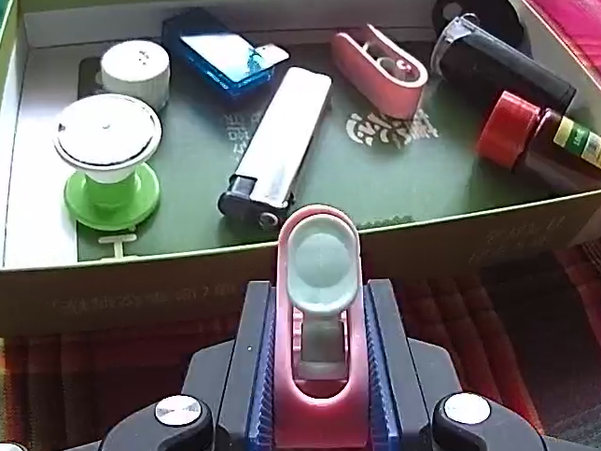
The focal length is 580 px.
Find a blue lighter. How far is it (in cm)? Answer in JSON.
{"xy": [222, 58], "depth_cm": 22.9}
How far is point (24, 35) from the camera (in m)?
0.233
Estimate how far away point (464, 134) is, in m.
0.244
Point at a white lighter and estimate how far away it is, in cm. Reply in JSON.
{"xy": [278, 147], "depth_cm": 20.6}
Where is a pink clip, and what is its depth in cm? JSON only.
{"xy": [383, 72], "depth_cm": 23.6}
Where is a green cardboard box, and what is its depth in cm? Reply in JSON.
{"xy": [222, 291], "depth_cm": 15.6}
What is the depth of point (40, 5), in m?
0.227
